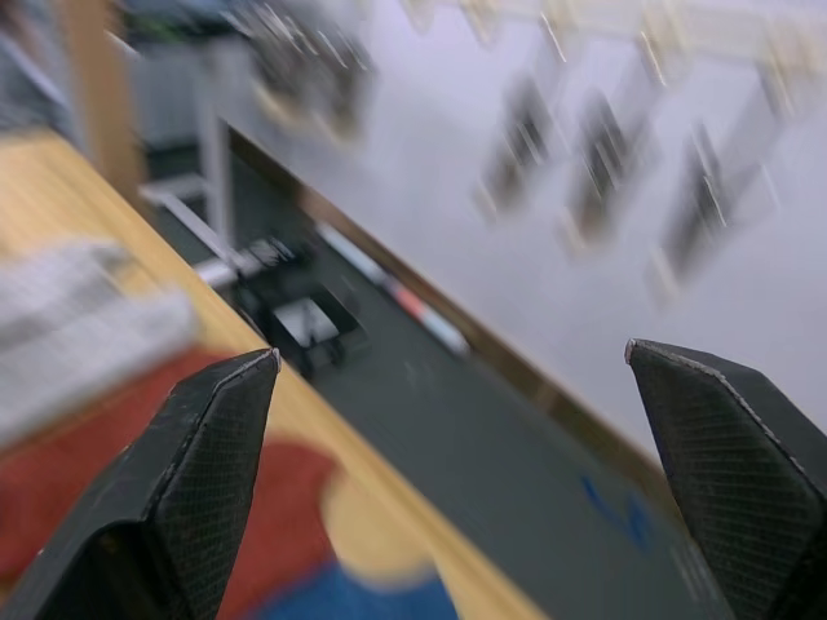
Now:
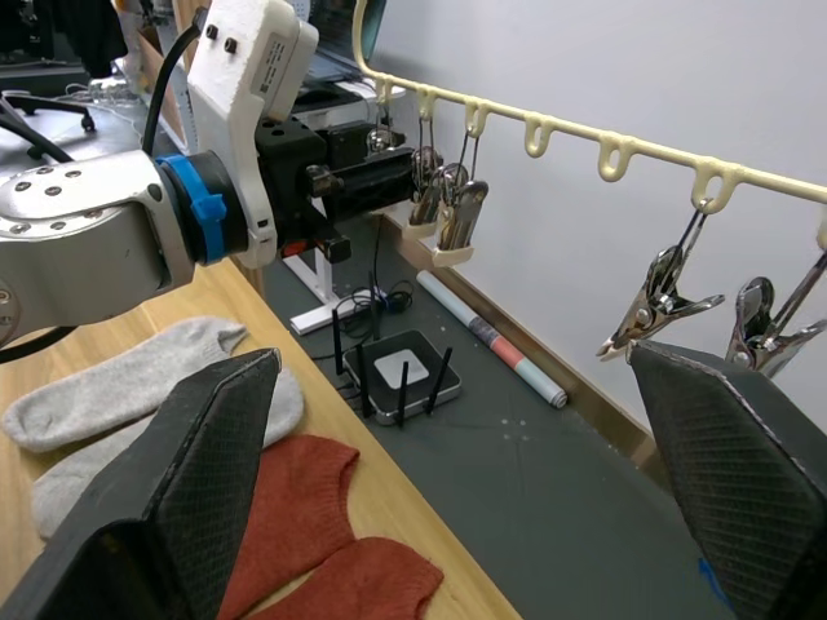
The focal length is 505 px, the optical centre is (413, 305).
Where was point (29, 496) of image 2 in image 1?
out of view
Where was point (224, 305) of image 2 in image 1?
[104, 230]
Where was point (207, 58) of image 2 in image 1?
out of view
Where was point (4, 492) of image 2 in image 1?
out of view
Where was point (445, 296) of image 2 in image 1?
[349, 251]
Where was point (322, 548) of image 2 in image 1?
hidden
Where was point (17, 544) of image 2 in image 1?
out of view
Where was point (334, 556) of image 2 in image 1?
hidden
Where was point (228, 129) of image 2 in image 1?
out of view
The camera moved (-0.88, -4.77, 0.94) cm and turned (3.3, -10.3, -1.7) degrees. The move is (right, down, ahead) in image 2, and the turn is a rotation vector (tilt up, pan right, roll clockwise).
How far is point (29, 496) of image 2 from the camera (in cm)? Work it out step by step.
In image 1: out of view, so can't triangulate
Estimated depth ≈ 32.6 cm
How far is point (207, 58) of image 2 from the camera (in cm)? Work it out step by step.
In image 1: out of view, so can't triangulate
Estimated depth ≈ 20.7 cm
